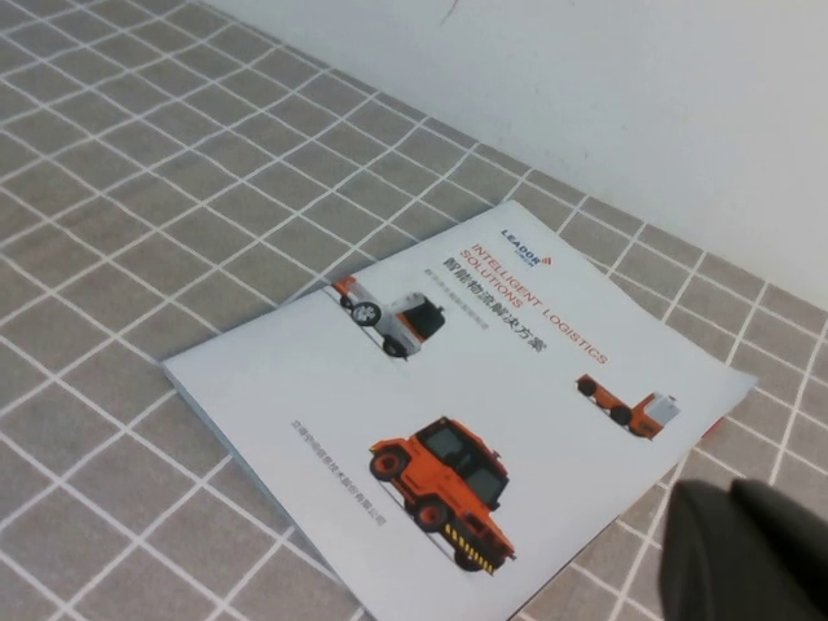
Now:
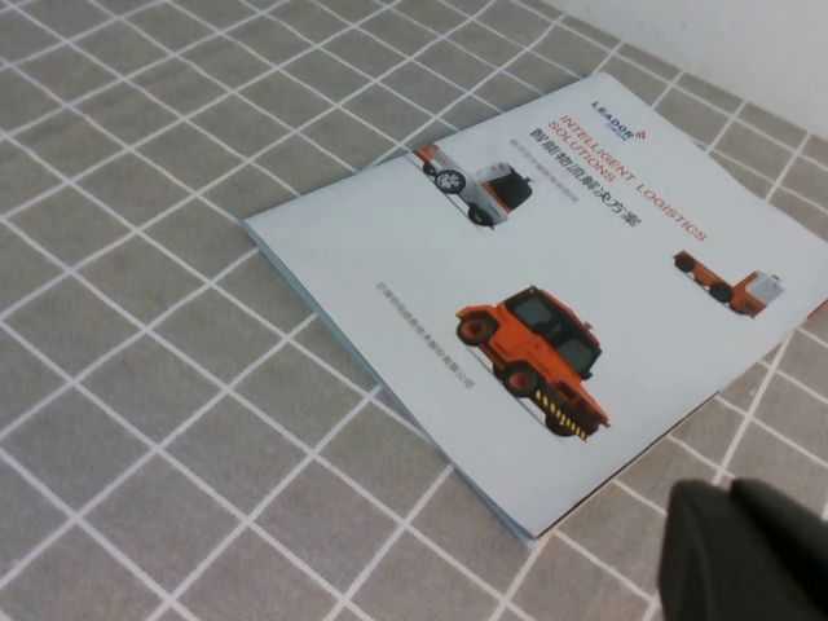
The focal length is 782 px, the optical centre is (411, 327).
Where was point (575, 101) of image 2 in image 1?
[486, 229]
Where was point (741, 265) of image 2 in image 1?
[639, 387]
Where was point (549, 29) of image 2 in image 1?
[463, 157]
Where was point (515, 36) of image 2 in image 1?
[432, 166]
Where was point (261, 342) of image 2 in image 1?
[175, 488]
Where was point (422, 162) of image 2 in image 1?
[339, 295]
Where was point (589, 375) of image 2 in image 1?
[496, 506]
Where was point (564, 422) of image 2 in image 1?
[472, 556]
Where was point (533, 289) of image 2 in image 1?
[444, 419]
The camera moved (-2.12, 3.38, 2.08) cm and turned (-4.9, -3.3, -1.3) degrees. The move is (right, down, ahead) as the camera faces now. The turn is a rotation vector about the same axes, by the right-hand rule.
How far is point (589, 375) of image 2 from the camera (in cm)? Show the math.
Match in image 1: (496, 506)
Lens distortion: small
Without the rotation = (496, 506) rotated by (4.9, 3.3, 1.3) degrees = (537, 440)
Parallax in y = 440 - 375 = 65 px
Pixels from centre = 440 - 327 = 113 px
Depth = (focal length · move down - pixels from centre · move ahead) / parallax = (782 · 3.38 - 113 · 2.08) / 65 = (2643.16 - 235.04) / 65 = 2408.12 / 65 = 37.0 cm
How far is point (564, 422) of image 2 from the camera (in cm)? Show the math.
Match in image 1: (472, 556)
Lens distortion: small
Without the rotation = (472, 556) rotated by (4.9, 3.3, 1.3) degrees = (511, 488)
Parallax in y = 488 - 422 = 66 px
Pixels from centre = 488 - 327 = 161 px
Depth = (focal length · move down - pixels from centre · move ahead) / parallax = (782 · 3.38 - 161 · 2.08) / 66 = (2643.16 - 334.88) / 66 = 2308.28 / 66 = 35.0 cm
